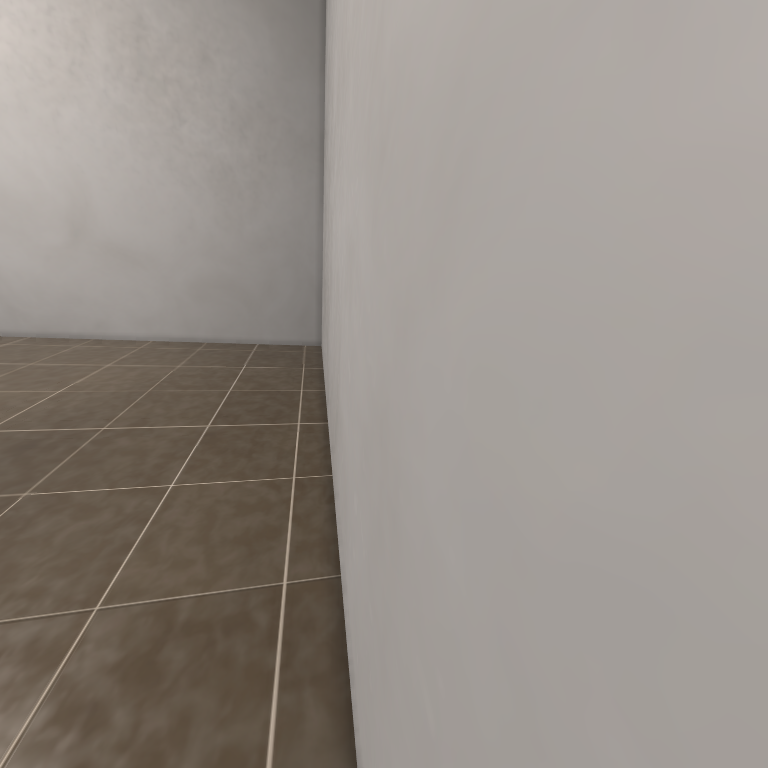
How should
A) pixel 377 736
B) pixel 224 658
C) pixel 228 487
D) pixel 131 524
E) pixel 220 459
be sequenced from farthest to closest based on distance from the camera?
pixel 220 459 > pixel 228 487 > pixel 131 524 > pixel 224 658 > pixel 377 736

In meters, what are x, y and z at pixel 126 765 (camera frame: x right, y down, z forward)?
(-0.304, 0.450, 0.364)

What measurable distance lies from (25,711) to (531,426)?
0.721 meters

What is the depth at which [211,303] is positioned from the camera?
73.00 inches

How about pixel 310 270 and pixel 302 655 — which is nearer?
pixel 302 655

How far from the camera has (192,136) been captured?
154.9 centimetres

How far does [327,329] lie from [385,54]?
100.5 centimetres

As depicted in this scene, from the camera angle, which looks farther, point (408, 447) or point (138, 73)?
point (138, 73)

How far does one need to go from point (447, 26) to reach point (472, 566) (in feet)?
0.702

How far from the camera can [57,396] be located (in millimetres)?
1149

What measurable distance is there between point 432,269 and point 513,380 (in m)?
0.080

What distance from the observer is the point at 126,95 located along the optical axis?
1446mm

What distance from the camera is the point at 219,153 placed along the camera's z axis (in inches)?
62.82

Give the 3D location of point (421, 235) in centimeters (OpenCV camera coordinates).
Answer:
(1.9, -7.7, 15.9)

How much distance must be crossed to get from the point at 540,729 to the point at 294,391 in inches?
54.06

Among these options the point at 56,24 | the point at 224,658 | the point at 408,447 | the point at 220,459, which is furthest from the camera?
the point at 56,24

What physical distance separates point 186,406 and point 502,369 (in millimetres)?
1332

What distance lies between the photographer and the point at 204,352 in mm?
1756

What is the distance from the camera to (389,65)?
0.748ft

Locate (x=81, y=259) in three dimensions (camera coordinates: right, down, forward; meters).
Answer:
(-1.614, -0.664, 1.646)

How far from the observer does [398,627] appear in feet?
0.654

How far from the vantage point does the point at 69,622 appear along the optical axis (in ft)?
1.613

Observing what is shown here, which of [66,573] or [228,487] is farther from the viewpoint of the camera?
[228,487]
